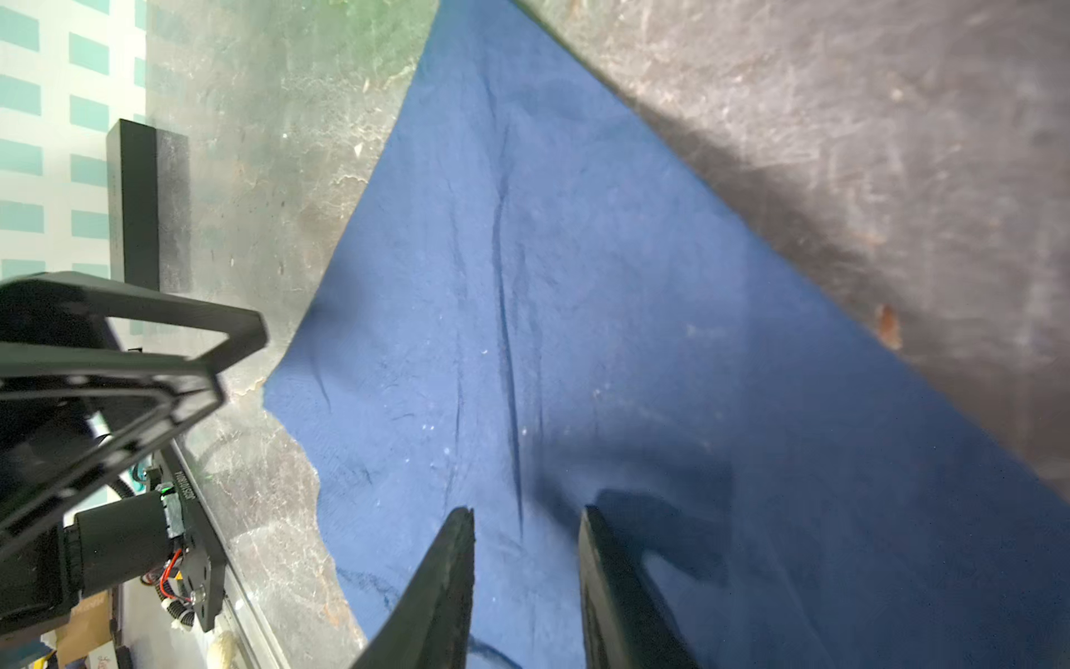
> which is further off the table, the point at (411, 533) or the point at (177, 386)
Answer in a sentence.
Of the point at (411, 533) and the point at (177, 386), the point at (177, 386) is higher.
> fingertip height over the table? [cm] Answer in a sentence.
To bring its tips level with the table, the hand must descend 1.6cm.
